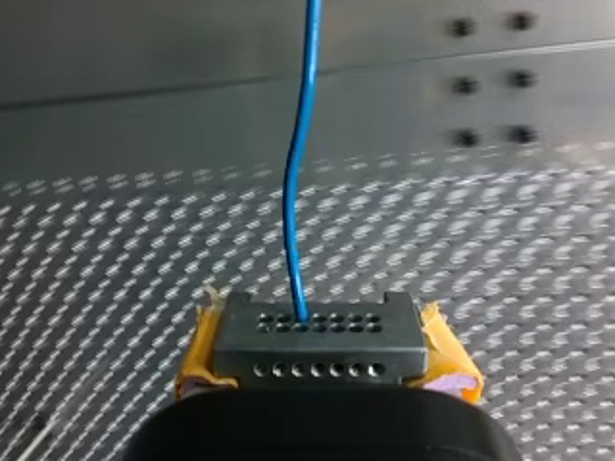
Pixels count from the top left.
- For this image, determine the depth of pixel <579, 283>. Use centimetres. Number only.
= 35.7
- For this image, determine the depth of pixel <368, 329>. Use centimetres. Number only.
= 11.7
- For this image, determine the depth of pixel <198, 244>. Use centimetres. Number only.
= 39.2
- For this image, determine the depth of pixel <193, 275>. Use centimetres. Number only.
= 40.2
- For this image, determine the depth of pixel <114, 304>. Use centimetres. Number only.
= 42.3
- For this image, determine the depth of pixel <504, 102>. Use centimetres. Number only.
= 32.6
